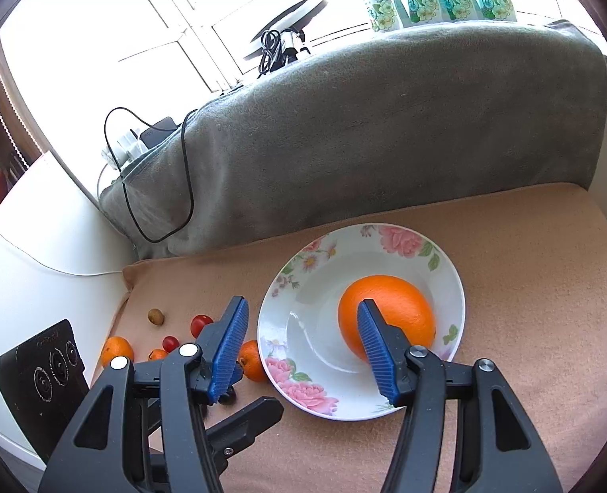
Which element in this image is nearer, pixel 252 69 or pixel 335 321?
pixel 335 321

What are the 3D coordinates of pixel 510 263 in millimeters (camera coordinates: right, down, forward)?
(189, 17, 164)

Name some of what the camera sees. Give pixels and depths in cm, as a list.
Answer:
- soft grey fleece blanket (378, 149): 20.1 cm
- glossy white glazed plate (454, 284): 16.3 cm
- orange (394, 304): 14.5 cm

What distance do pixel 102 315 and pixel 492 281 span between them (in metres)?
0.654

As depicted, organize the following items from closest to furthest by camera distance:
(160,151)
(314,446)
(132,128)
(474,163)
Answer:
1. (314,446)
2. (474,163)
3. (160,151)
4. (132,128)

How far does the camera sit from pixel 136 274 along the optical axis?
45.3 centimetres

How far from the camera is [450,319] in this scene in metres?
0.151

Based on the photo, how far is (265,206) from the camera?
10.53 inches

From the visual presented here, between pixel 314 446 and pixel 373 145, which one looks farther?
pixel 373 145

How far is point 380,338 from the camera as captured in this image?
3.21 inches

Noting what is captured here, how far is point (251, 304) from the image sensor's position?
28.6 cm

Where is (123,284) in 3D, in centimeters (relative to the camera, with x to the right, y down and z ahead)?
(-41.5, 9.0, 45.2)

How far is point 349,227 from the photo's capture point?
249 millimetres

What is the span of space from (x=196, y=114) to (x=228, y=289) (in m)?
0.228

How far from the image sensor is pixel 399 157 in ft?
0.670

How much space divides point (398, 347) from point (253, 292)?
0.788 ft

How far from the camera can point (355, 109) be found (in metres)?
0.175

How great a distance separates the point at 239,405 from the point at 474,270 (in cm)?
25.9
